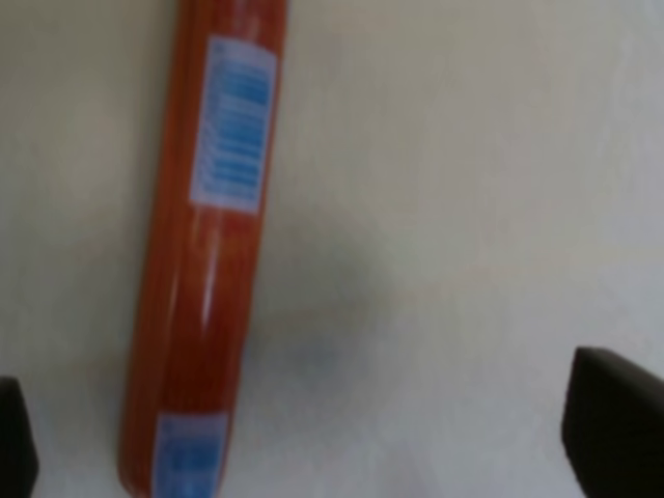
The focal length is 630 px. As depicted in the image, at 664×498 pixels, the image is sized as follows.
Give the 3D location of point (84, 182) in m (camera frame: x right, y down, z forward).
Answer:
(-0.063, -0.020, 0.158)

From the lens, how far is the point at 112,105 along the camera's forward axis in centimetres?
15.8

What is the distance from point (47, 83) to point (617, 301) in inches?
6.26

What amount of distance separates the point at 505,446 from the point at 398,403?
3.2 cm

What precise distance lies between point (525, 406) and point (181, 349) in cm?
9.4

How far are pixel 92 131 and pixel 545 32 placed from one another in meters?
0.119

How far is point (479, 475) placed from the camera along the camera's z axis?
0.176 m

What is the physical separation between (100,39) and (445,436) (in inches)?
5.31

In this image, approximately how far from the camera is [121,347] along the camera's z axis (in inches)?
6.46

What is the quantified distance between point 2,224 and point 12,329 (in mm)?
26

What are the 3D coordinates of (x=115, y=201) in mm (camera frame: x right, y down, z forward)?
(-56, -15, 161)

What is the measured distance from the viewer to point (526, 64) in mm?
171

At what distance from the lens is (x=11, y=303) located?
158 mm

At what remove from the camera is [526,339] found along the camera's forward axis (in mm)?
177

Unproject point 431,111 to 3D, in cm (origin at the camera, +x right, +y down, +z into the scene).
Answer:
(2.5, -4.0, 17.0)

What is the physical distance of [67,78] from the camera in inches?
6.08

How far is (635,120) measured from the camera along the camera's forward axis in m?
0.177

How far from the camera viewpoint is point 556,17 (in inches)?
6.68
